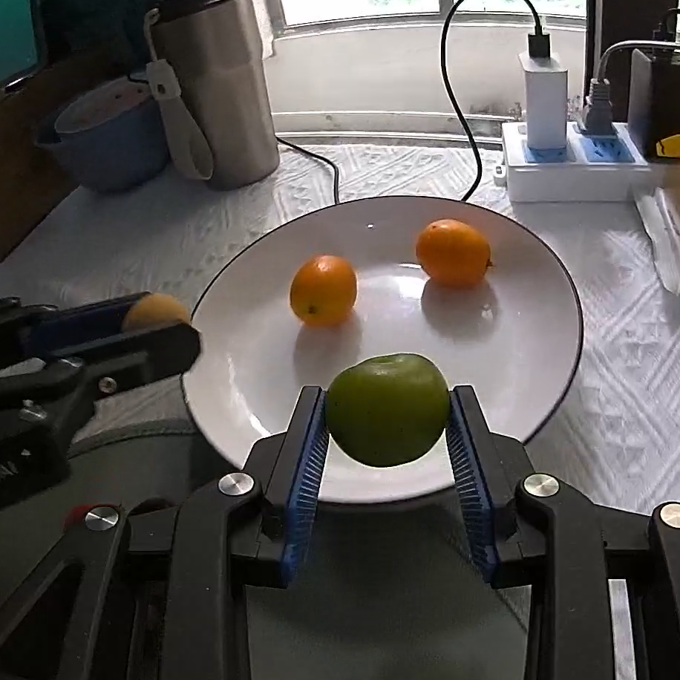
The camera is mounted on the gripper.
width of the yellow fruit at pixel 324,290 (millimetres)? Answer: 32 mm
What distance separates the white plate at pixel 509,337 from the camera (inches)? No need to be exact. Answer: 8 in
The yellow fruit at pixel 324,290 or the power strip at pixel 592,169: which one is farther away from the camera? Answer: the power strip
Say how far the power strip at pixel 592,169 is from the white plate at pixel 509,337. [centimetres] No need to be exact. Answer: 14 cm
